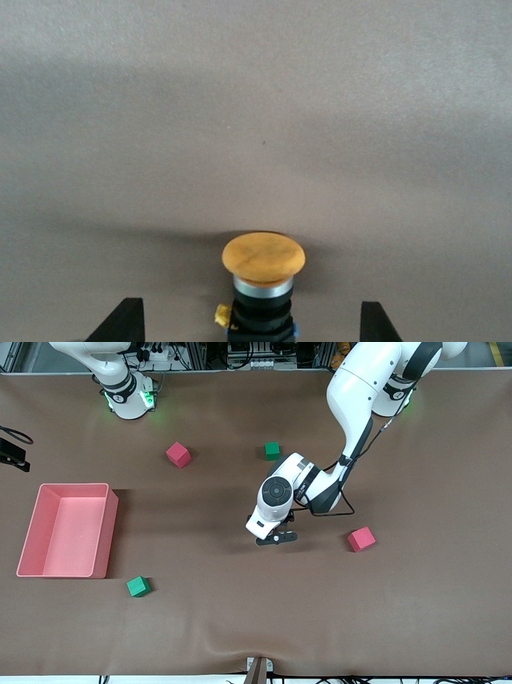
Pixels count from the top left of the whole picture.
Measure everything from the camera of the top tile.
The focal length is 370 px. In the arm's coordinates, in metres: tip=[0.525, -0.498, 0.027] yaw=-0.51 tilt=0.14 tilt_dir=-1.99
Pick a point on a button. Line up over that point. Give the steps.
Button: pixel (261, 321)
Going straight down, the gripper lands at: (253, 311)
Error right in the picture ≈ 0.003 m
Error up in the picture ≈ -0.005 m
Picture right, in the arm's axes = (cos(yaw), sin(yaw)) = (cos(-0.51), sin(-0.51)) = (0.873, -0.488)
Picture up, in the arm's axes = (-sin(yaw), cos(yaw)) = (0.488, 0.873)
Move = error right * picture right + error up * picture up = 0.003 * (0.873, -0.488) + (-0.005) * (0.488, 0.873) = (0.000, -0.006) m
New position = tip + move = (0.525, -0.498) + (0.000, -0.006) = (0.525, -0.504) m
Distance to move = sqrt(0.000^2 + (-0.006)^2) = 0.006 m
Lined up to begin with (within 0.02 m)? 0.006 < 0.02, so yes
